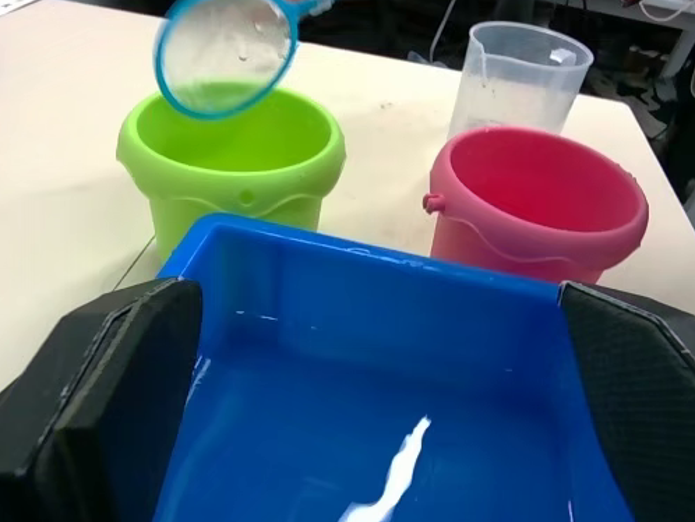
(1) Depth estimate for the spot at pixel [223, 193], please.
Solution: roughly 0.257 m
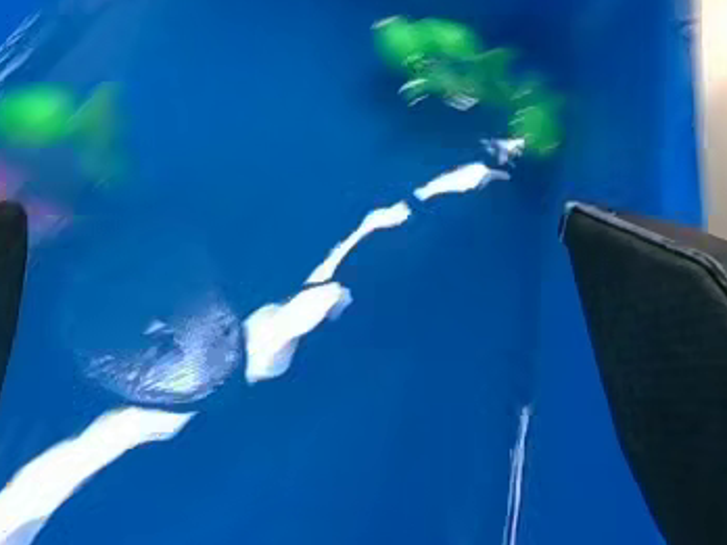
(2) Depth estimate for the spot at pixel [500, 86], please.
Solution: roughly 0.278 m
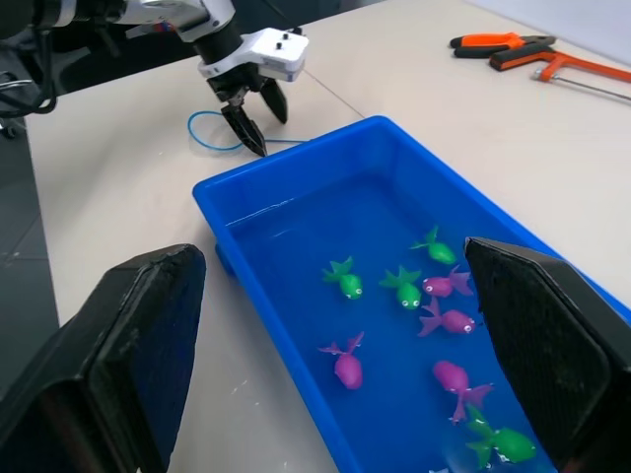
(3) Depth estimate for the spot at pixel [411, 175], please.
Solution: roughly 0.369 m
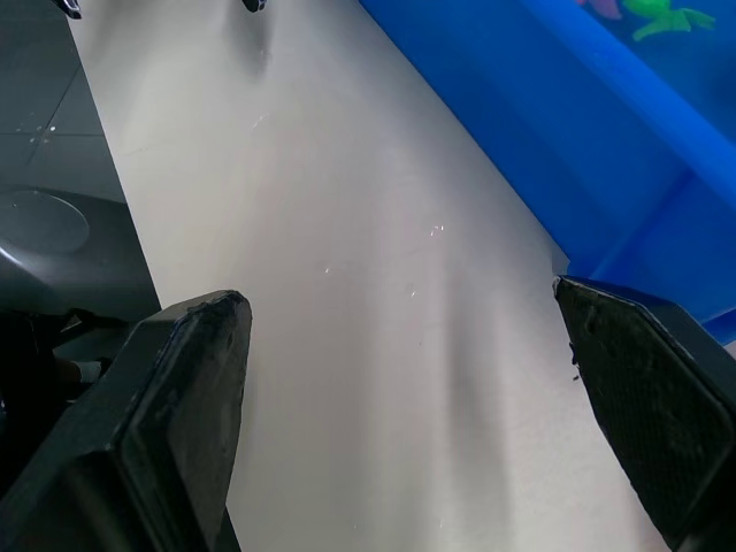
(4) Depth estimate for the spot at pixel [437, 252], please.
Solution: roughly 0.190 m
